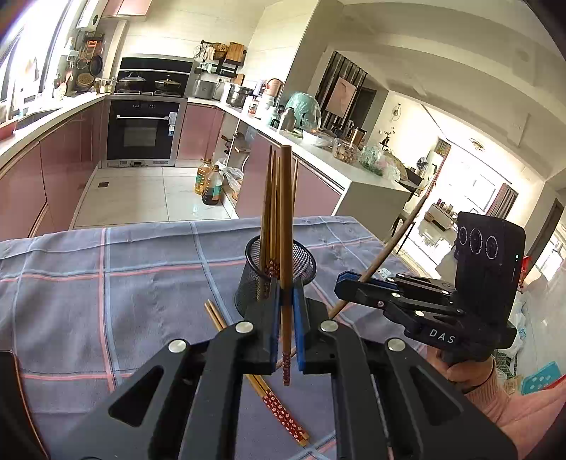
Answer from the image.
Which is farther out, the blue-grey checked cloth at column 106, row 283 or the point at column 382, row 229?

the point at column 382, row 229

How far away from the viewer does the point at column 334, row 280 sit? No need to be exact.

0.4 meters

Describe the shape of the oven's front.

The oven's front is roughly square with a straight horizontal handle across it.

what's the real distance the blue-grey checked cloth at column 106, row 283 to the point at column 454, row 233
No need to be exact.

5.4 meters

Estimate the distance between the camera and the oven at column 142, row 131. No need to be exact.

1.7 meters

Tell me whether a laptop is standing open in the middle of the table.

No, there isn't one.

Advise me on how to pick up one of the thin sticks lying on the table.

Close the gripper gently across the stick's narrow width near its middle, then lift it straight up.

